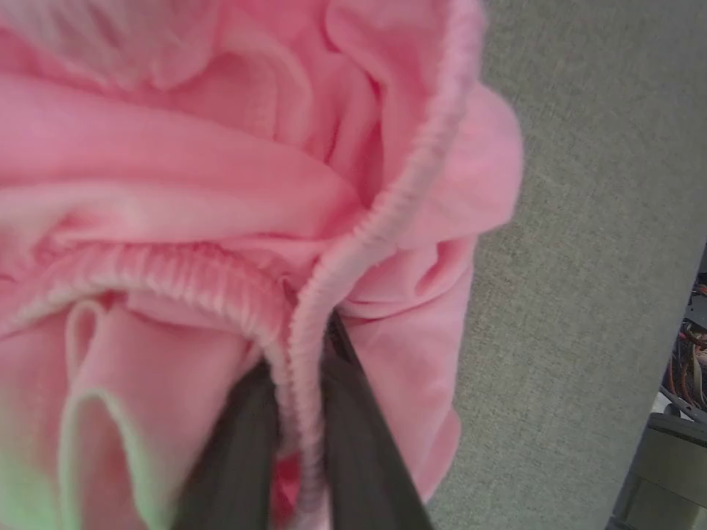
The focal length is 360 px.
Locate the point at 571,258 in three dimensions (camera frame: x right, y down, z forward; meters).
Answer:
(0.078, -0.002, 0.138)

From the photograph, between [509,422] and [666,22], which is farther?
[666,22]

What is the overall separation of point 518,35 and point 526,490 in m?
0.164

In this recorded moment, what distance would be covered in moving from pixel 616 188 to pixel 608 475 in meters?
0.110

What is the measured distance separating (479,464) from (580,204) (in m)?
0.099

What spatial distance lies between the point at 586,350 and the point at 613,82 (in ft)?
0.346

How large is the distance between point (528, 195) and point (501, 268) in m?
0.028

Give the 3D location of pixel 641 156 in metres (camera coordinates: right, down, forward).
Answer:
(0.114, -0.043, 0.151)

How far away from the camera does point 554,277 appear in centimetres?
13.6

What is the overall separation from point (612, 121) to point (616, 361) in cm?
9.3

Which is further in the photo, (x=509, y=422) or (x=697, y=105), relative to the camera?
(x=697, y=105)

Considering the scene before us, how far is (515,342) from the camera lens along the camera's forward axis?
0.427ft

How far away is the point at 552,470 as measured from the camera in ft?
0.447

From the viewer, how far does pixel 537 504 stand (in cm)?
13.4

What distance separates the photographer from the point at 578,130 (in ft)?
0.463

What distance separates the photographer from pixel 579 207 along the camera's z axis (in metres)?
0.140

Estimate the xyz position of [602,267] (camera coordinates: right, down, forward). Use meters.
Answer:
(0.093, 0.001, 0.143)

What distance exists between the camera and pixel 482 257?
12.6 cm

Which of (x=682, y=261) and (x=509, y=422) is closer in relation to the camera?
(x=509, y=422)

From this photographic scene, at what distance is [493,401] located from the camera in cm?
12.7

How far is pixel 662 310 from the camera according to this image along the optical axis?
0.153 m
